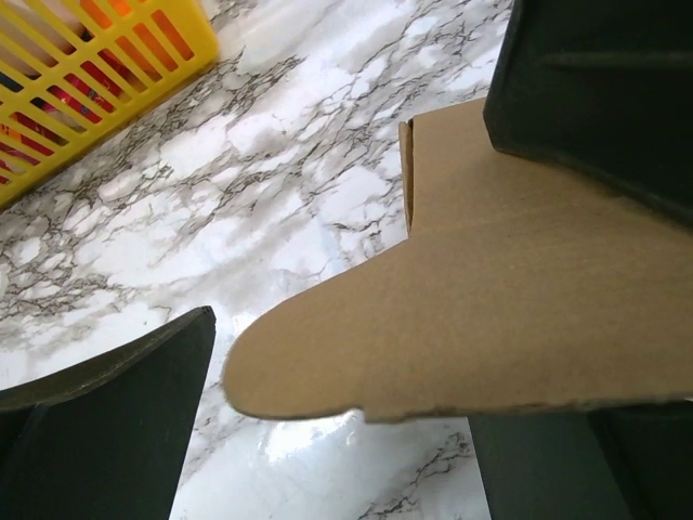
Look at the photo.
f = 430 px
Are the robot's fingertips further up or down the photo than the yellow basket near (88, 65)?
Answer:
down
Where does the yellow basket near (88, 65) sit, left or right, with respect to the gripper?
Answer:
left
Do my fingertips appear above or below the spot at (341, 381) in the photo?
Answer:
above
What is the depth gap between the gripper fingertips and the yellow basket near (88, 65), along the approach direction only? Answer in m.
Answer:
0.20m
